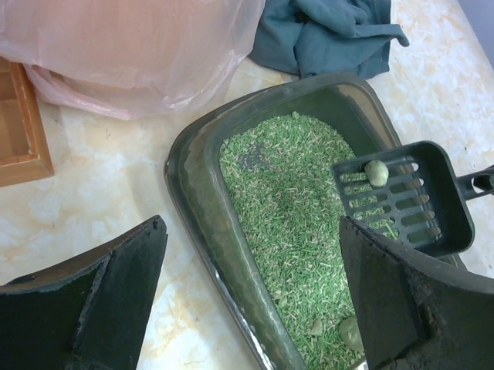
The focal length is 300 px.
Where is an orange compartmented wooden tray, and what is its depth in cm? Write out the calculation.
Pixel: (18, 130)
Endpoints: (26, 75), (26, 180)
Span in the image = 180 - 75 = 105 px
Physical span ≈ 9.8 cm
Depth = focal length × physical span / span in the image = 300 × 9.8 / 105 = 28.0 cm
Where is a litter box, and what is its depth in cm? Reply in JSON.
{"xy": [340, 99], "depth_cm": 35.2}
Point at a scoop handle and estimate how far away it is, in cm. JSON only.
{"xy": [482, 179], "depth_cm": 27.0}
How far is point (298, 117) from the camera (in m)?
0.40
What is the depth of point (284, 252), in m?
0.33
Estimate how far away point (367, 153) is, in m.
0.38
